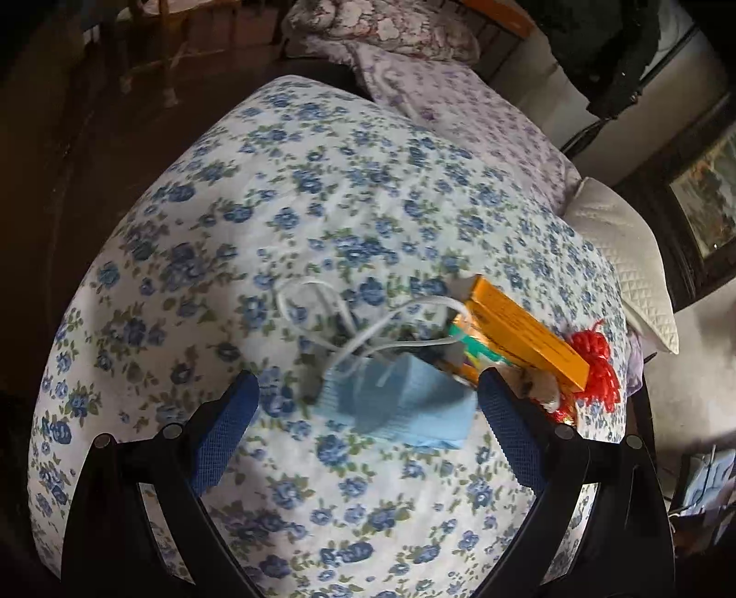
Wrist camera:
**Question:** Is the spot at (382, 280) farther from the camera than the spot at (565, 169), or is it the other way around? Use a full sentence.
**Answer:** Of the spot at (382, 280) and the spot at (565, 169), the one with the larger depth is the spot at (565, 169).

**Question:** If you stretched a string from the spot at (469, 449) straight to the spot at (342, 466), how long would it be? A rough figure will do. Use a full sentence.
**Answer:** The distance from the spot at (469, 449) to the spot at (342, 466) is 74 millimetres.

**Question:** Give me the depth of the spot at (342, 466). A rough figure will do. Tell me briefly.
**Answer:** The spot at (342, 466) sits 114 millimetres from the camera.

